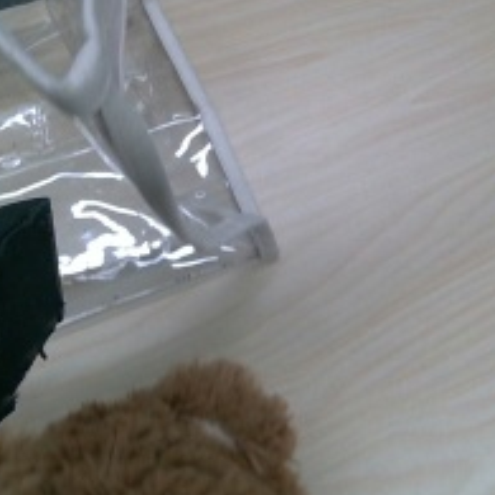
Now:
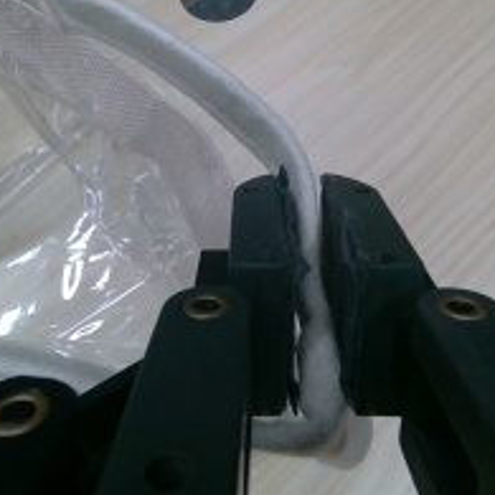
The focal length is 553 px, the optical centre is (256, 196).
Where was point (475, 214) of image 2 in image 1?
out of view
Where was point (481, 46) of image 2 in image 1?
out of view
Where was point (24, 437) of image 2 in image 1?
on the gripper
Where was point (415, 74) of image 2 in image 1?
out of view
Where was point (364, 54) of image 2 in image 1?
out of view
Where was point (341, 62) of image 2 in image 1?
out of view
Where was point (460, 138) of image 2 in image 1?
out of view
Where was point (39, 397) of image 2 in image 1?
on the gripper
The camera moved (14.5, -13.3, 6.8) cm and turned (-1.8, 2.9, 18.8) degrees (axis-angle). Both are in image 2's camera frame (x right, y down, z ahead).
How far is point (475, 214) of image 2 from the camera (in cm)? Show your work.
Same point in image 1: out of view, so can't triangulate
Estimated depth ≈ 28.7 cm
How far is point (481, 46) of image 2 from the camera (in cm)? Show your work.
Same point in image 1: out of view, so can't triangulate
Estimated depth ≈ 32.6 cm
